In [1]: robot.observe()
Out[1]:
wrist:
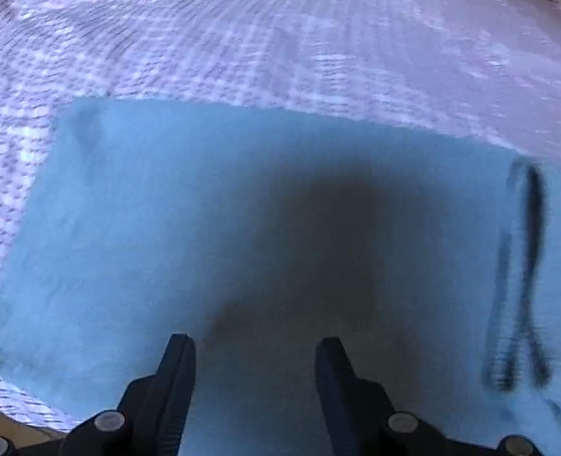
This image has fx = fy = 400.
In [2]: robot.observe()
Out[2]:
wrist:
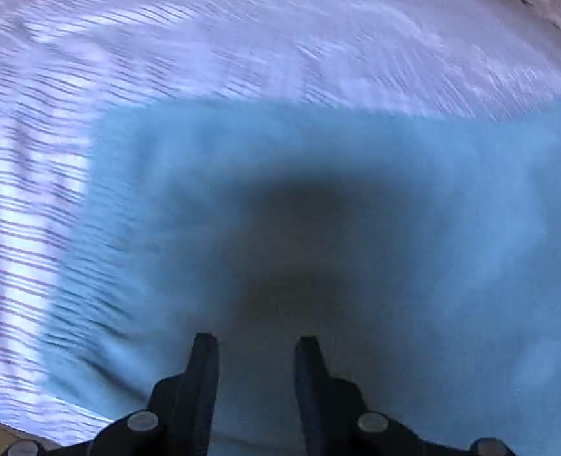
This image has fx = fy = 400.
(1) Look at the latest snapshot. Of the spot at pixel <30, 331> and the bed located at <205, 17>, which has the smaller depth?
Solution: The spot at pixel <30, 331>
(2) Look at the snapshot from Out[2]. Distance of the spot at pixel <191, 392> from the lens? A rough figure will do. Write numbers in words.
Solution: Nine centimetres
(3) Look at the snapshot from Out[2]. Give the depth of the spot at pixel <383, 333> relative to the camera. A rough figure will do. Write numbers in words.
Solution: Fourteen centimetres
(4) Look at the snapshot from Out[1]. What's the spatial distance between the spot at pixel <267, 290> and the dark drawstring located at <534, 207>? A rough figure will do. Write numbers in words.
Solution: Sixteen centimetres
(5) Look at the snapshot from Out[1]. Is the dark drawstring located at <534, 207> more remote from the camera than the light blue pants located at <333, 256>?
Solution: Yes
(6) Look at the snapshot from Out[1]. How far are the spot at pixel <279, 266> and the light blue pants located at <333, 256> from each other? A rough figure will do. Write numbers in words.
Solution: Two centimetres
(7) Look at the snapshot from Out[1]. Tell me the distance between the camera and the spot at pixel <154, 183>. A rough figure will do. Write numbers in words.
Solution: Seventeen centimetres
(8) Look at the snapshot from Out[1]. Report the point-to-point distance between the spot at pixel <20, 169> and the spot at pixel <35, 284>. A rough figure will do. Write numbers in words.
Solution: Seven centimetres
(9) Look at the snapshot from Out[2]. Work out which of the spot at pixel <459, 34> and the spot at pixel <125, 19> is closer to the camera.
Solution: The spot at pixel <125, 19>
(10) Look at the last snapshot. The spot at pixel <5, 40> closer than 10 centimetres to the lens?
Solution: No
